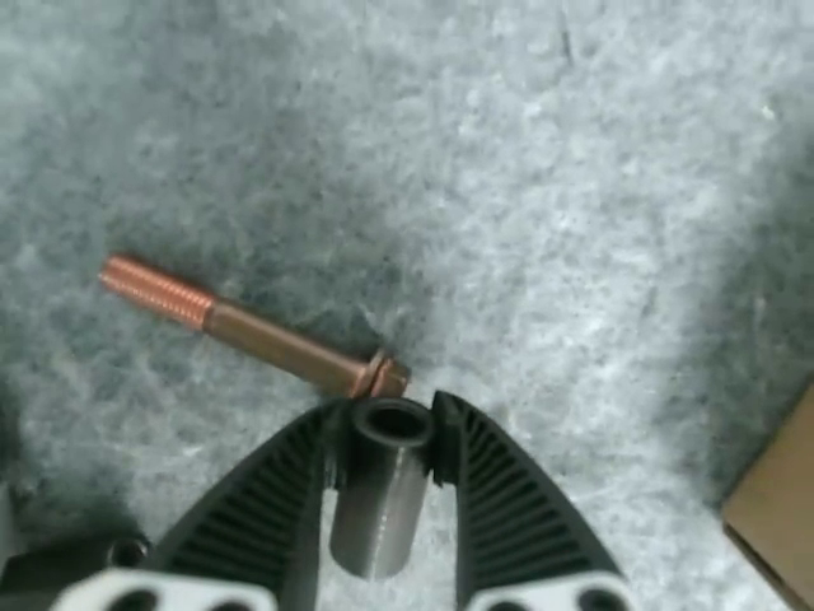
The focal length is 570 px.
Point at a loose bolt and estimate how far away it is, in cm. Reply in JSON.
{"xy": [242, 323], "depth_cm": 13.0}
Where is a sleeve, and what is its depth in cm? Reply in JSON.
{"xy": [377, 498], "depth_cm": 11.2}
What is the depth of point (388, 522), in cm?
11.4
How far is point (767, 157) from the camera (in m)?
0.12
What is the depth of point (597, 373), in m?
0.13
